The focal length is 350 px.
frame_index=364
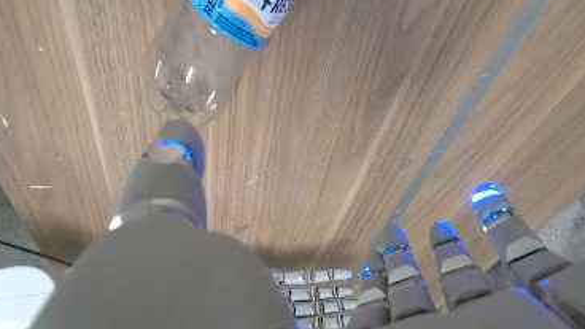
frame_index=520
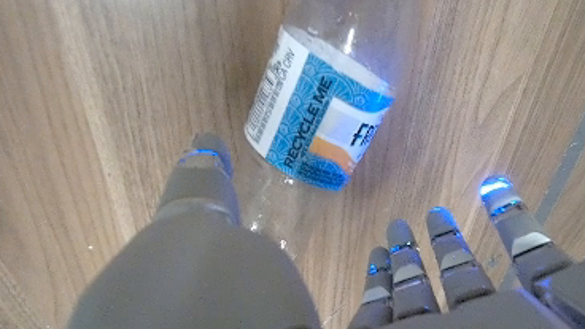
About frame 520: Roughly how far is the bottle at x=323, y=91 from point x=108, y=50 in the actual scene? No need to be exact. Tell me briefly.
Roughly 5 inches in a straight line.
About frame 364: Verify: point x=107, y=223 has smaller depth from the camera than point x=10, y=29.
no
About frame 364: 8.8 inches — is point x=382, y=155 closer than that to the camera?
no
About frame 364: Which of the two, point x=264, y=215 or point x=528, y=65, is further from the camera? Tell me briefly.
Point x=264, y=215 is deeper.
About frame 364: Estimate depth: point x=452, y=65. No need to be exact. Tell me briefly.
Estimated at 13 inches.
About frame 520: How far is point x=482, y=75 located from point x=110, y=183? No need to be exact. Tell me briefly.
About 10 inches, straight-line.
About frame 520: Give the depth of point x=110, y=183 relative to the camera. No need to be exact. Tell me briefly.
The depth is 9 inches.
